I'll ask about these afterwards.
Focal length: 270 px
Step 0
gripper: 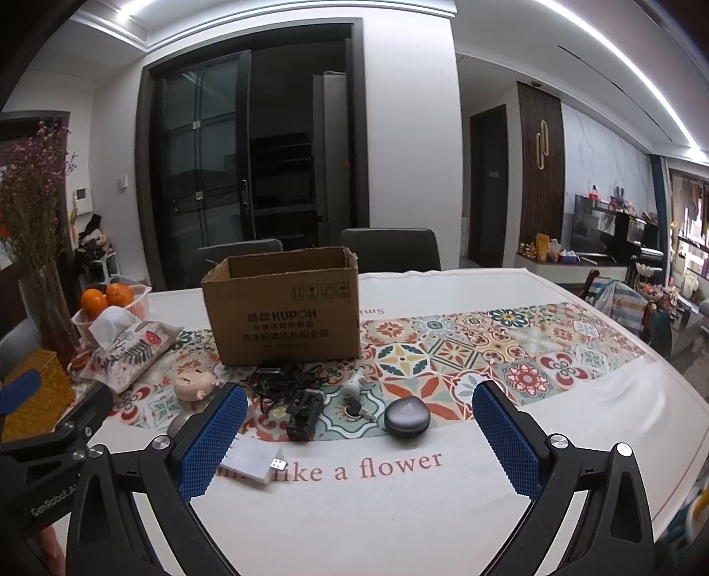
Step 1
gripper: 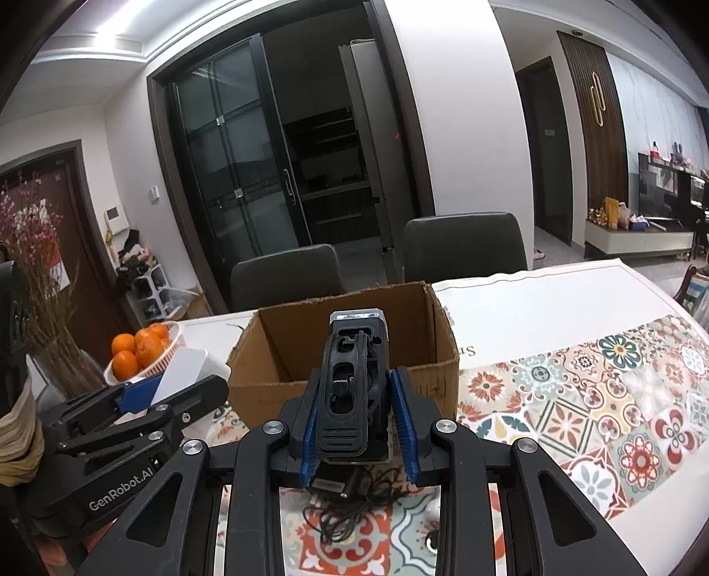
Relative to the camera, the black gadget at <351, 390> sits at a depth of 9.7 centimeters.
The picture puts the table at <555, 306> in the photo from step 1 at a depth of 45.1 centimeters.
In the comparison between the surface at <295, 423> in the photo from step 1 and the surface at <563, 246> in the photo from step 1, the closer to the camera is the surface at <295, 423> in the photo from step 1.
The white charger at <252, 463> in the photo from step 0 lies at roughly 23.2 centimeters from the camera.
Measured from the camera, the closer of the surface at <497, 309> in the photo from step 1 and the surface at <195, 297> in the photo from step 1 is the surface at <497, 309> in the photo from step 1.
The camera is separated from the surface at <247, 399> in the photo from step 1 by 24.0 centimeters.
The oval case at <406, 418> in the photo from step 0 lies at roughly 28.4 centimeters from the camera.
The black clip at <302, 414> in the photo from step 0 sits 28.9 centimeters from the camera.
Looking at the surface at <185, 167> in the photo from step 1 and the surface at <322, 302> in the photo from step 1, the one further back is the surface at <185, 167> in the photo from step 1.
